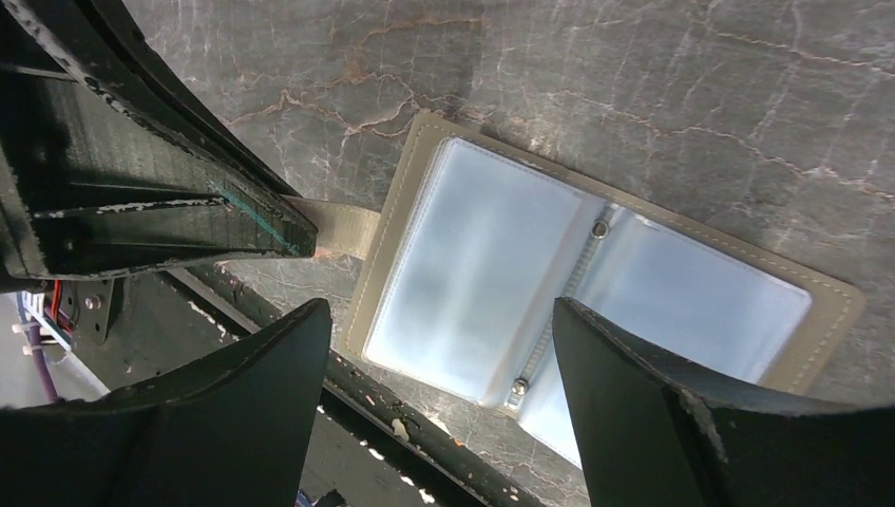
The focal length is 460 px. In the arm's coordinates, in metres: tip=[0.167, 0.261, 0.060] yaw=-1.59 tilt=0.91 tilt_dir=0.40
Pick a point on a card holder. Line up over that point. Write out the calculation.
Card holder: pixel (508, 232)
Spot straight below the gripper: (479, 293)
Gap right in the picture ~ 0.010 m
Gap up in the picture ~ 0.023 m
Picture right, in the arm's axes = (cos(yaw), sin(yaw)) = (cos(-1.59), sin(-1.59)) = (-0.019, -1.000)
Picture up, in the arm's axes = (-sin(yaw), cos(yaw)) = (1.000, -0.019)
Move = gap right * picture right + gap up * picture up = 0.010 * (-0.019, -1.000) + 0.023 * (1.000, -0.019) = (0.023, -0.010) m
New position = tip + move = (0.167, 0.261) + (0.023, -0.010) = (0.190, 0.251) m
Distance to move = sqrt(0.023**2 + (-0.010)**2) = 0.025 m
Lined up before moving (within 0.02 m)? 0.025 >= 0.02, so no
